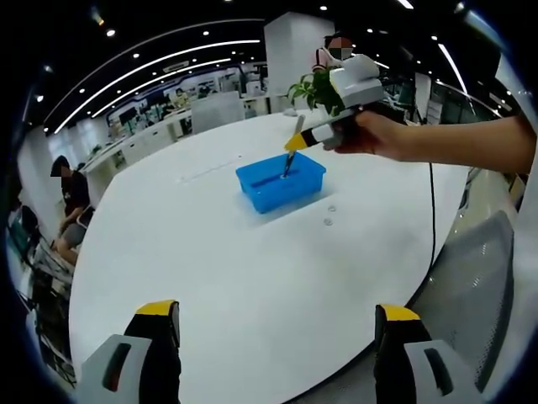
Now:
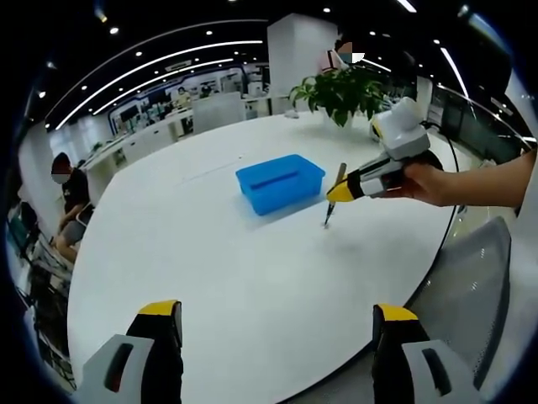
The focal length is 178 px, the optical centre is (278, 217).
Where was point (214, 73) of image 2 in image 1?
[212, 73]
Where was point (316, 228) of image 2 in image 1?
[318, 226]
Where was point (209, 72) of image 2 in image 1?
[207, 73]
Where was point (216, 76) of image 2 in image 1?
[214, 76]
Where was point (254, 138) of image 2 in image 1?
[253, 136]
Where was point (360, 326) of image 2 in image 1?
[362, 326]
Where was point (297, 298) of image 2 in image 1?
[300, 296]
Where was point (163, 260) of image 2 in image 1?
[164, 260]
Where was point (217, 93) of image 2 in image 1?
[215, 93]
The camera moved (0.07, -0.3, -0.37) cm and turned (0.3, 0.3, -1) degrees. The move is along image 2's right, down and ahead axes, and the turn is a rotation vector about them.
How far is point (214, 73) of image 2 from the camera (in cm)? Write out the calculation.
In image 1: (212, 73)
Lens distortion: too large to triangulate
Depth by eye ≈ 379.0 cm
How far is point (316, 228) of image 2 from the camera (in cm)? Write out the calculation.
In image 1: (318, 226)
Lens distortion: small
With the camera's turn undone = (318, 226) rotated by (-0.3, -0.3, 1) degrees = (317, 228)
Parallax in x = 317 - 316 = 1 px, too small to triangulate
Depth by eye ≈ 32.5 cm
